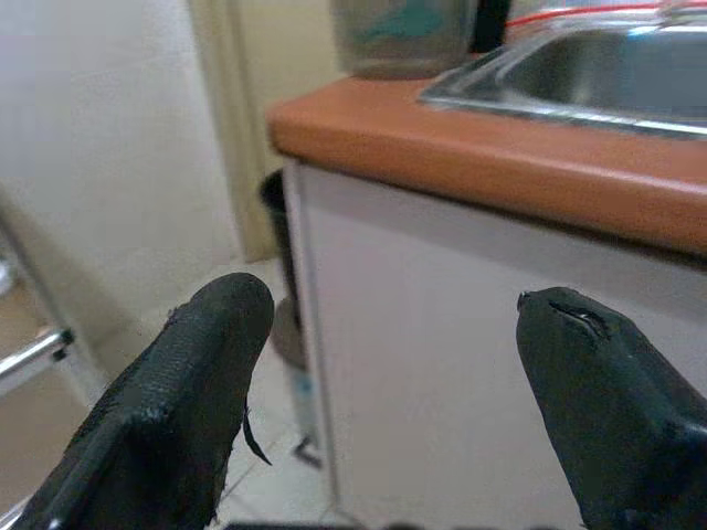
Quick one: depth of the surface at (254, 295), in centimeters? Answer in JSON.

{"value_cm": 9.4}

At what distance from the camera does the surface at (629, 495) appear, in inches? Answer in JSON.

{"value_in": 2.5}

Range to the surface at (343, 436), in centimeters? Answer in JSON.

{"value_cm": 66.3}

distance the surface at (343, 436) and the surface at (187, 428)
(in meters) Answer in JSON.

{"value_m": 0.643}

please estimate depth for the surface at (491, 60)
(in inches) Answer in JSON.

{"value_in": 17.8}

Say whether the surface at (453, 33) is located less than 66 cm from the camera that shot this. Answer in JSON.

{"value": true}

